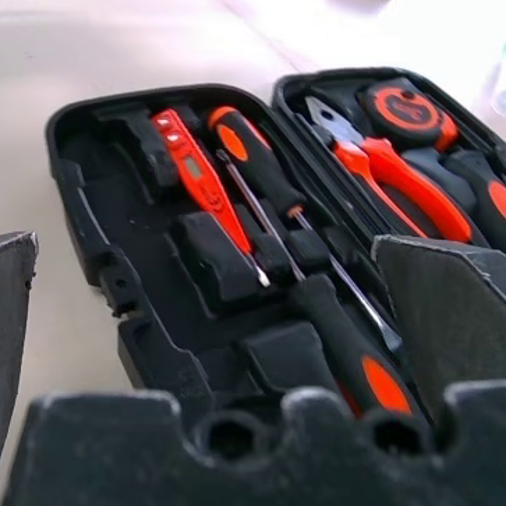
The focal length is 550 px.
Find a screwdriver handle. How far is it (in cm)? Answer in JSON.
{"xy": [247, 147], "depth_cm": 31.0}
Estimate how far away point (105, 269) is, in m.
0.242
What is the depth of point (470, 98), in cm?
44.7
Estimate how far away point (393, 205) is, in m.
0.293
